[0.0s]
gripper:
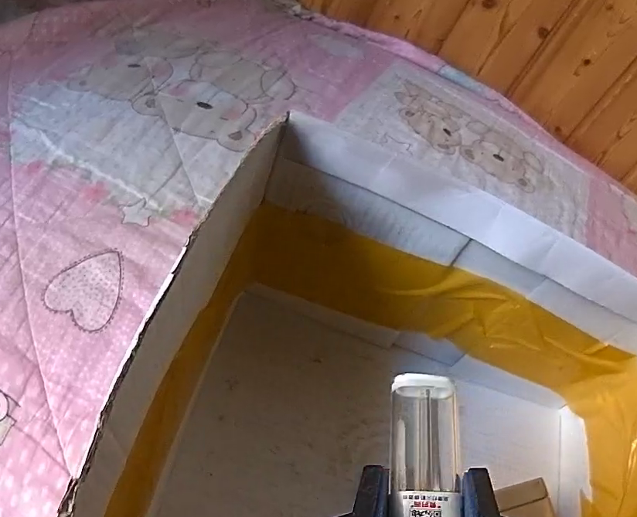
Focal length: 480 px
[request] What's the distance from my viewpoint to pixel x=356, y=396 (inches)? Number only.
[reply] 9.6
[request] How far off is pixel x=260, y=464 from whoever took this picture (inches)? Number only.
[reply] 8.2
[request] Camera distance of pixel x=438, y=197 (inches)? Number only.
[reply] 7.2
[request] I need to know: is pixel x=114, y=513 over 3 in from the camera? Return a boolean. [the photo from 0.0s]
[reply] true
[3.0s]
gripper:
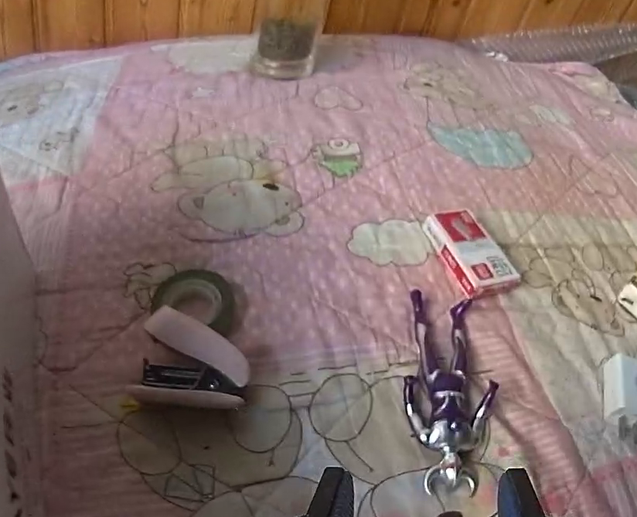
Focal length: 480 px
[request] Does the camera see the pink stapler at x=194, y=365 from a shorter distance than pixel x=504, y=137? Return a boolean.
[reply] true
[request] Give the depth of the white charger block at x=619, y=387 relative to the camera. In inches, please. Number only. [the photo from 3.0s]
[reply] 9.4
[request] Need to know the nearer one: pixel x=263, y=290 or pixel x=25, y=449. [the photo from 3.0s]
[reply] pixel x=25, y=449
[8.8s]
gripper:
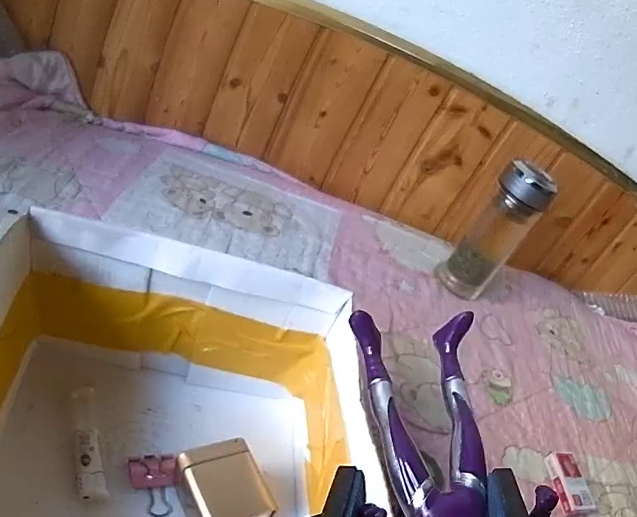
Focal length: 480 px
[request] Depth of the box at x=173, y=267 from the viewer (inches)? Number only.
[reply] 11.1
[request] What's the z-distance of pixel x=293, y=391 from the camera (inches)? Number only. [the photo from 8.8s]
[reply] 13.7
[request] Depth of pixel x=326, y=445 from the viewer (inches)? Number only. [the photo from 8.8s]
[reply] 10.9
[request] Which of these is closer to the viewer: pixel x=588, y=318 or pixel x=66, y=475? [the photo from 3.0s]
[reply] pixel x=66, y=475
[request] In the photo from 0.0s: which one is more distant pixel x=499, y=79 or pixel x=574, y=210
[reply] pixel x=499, y=79
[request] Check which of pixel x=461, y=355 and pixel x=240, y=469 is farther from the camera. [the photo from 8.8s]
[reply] pixel x=461, y=355
